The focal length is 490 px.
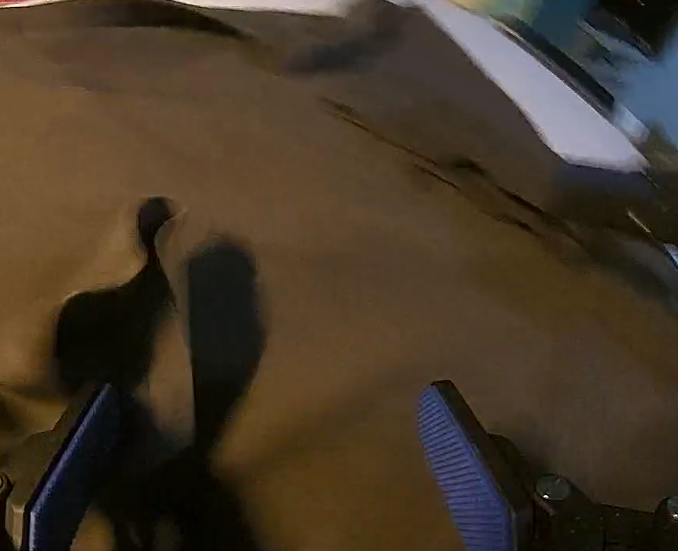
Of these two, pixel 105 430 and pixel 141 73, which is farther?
pixel 141 73

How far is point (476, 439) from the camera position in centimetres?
9.1

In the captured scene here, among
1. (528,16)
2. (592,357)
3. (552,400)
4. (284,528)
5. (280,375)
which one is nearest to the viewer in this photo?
(284,528)

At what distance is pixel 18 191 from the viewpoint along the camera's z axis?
0.483 feet

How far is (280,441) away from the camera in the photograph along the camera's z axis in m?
0.139

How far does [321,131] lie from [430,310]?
0.341ft

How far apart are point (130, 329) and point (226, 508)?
0.058 meters

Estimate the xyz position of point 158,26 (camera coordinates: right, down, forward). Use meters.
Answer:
(-0.097, -0.140, 0.231)

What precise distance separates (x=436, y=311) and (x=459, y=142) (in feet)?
0.419

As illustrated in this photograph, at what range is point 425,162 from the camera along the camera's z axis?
251mm

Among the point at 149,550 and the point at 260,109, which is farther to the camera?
the point at 260,109

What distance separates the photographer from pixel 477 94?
0.305 meters

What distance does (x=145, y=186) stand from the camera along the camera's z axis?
6.79 inches

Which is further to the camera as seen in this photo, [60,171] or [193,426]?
[60,171]

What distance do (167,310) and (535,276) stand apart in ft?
0.596

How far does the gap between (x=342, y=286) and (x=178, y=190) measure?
0.241 ft

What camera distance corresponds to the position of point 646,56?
124.7 cm

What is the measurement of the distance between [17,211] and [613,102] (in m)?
0.568

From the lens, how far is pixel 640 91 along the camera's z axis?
4.596 ft

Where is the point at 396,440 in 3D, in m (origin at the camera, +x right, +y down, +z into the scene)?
(0.020, 0.055, 0.155)

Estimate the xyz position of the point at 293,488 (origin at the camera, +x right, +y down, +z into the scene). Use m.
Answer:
(-0.012, 0.063, 0.133)

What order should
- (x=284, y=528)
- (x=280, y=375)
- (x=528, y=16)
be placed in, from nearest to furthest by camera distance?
(x=284, y=528)
(x=280, y=375)
(x=528, y=16)

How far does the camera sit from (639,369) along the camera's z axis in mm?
229
